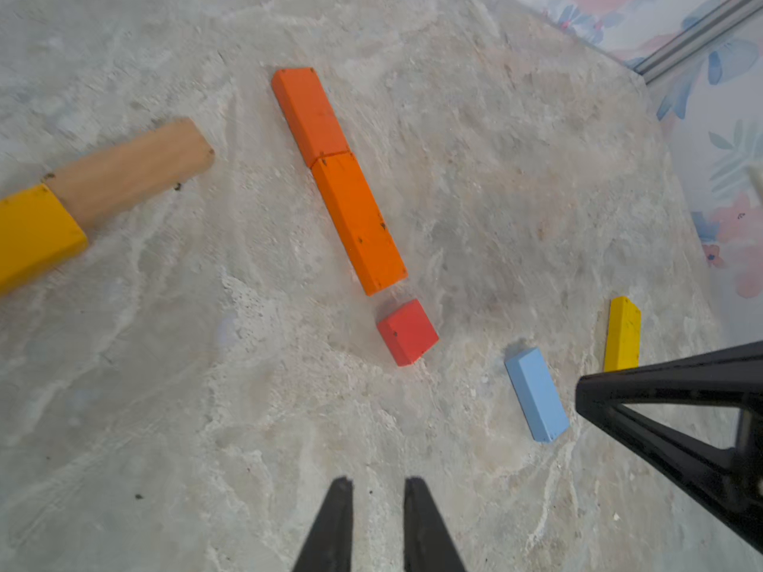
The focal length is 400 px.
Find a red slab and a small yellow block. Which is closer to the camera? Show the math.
Red slab: at (409, 336), depth: about 25.3 cm
Small yellow block: at (623, 341), depth: about 38.5 cm
Depths: 25.3 < 38.5
Closer: red slab
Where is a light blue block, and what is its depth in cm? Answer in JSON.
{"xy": [528, 371], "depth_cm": 30.3}
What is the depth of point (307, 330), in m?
0.234
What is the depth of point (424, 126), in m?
0.339
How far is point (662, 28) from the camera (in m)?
0.617
